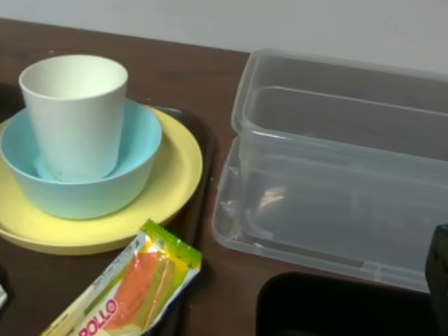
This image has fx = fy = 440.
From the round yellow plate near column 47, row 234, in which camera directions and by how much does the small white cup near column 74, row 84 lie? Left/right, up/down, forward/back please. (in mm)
right: 6 mm, up: 107 mm and forward: 43 mm

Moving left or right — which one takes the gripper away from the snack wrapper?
right

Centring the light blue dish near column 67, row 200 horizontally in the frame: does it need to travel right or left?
right

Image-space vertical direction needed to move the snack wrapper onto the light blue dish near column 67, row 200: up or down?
up

